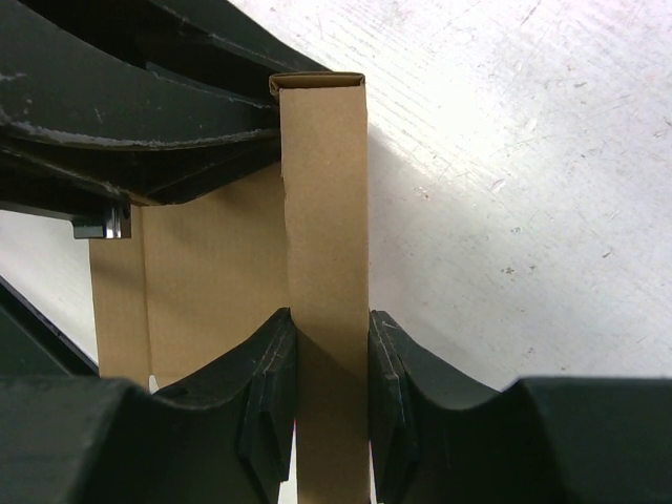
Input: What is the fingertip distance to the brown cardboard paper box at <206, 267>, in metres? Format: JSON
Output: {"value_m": 0.080}
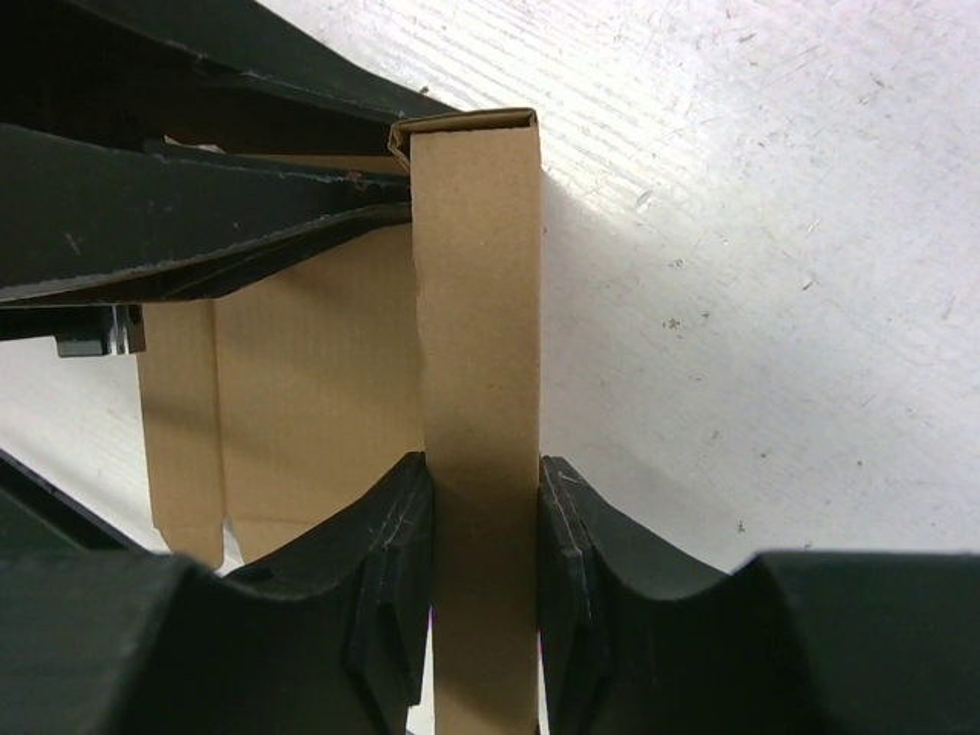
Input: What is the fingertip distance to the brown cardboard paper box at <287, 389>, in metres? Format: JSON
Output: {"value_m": 0.083}
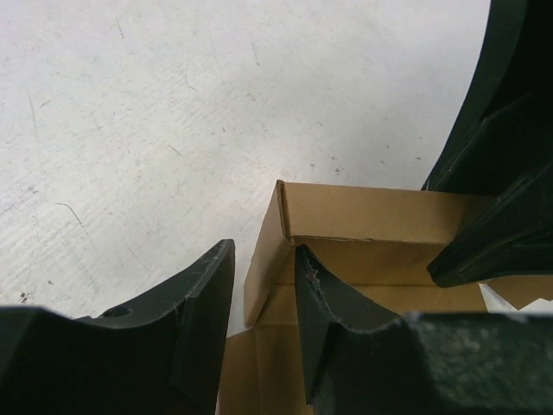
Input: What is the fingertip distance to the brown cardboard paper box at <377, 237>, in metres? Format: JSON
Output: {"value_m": 0.050}
